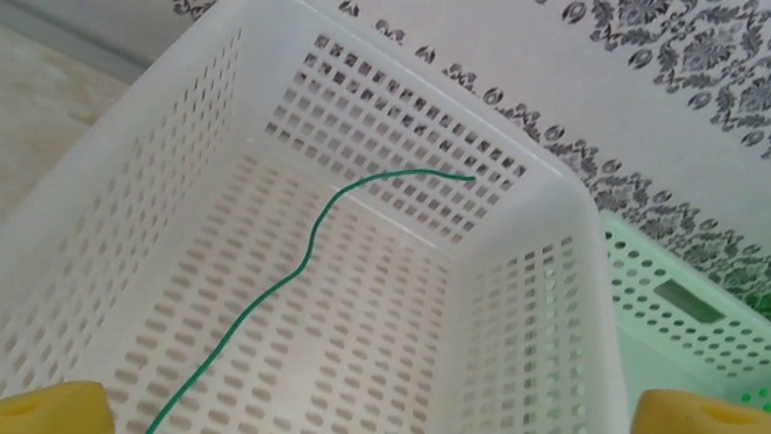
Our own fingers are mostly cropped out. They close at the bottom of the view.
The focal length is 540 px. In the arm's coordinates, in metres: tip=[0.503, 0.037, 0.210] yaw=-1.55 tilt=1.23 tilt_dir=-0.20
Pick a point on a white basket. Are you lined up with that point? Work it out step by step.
White basket: at (581, 214)
Spot straight below the gripper: below the picture
Offset right in the picture ≈ 0.209 m
Offset up in the picture ≈ 0.200 m
Picture right, in the arm's axes = (cos(yaw), sin(yaw)) = (cos(-1.55), sin(-1.55)) = (0.021, -1.000)
Picture up, in the arm's axes = (-sin(yaw), cos(yaw)) = (1.000, 0.021)
Move = offset right × picture right + offset up × picture up = 0.209 × (0.021, -1.000) + 0.200 × (1.000, 0.021) = (0.204, -0.205) m
New position = tip + move = (0.503, 0.037) + (0.204, -0.205) = (0.707, -0.168) m
Length of the move = √(0.204² + (-0.205)²) = 0.289 m
Lined up (within 0.02 m)? 0.289 ≥ 0.02, so no
